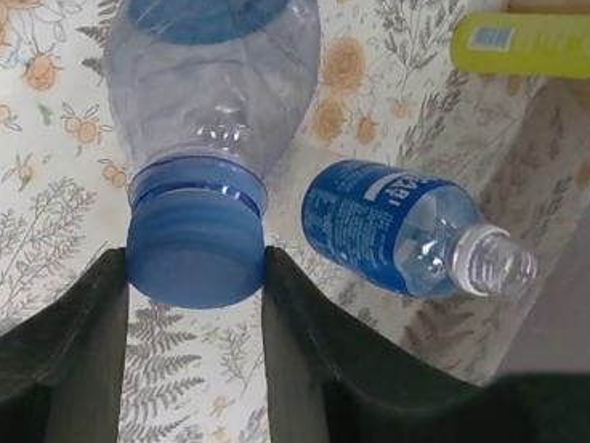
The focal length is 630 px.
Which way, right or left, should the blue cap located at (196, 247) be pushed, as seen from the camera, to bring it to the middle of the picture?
right
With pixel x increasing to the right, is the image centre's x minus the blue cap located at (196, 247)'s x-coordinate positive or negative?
positive
